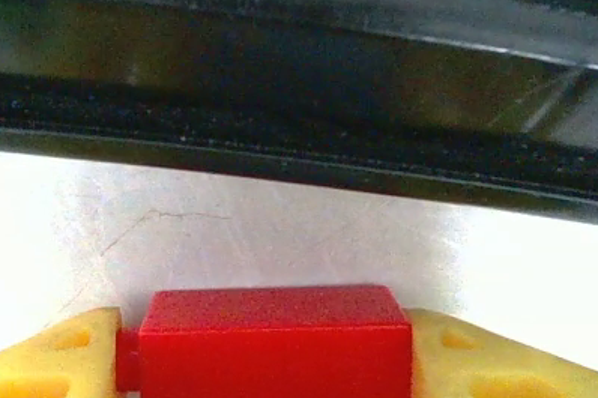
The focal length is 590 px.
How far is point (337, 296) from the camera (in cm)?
9.1
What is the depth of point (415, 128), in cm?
6.1
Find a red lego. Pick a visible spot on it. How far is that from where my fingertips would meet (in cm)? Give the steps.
Where the fingertips would meet: pixel (265, 348), depth ≈ 9.3 cm
Red lego: pixel (266, 385), depth ≈ 7.9 cm
Forward = object depth − fingertip depth = 7.9 − 9.3 = -1.4 cm
Right of the fingertips ≈ 0.0 cm
Down from the fingertips ≈ 0.0 cm
Straight-line distance = √(forward² + right² + down²) = √((-1.4)² + 0.0² + 0.0²) = 1.4 cm
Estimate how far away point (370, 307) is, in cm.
8.6
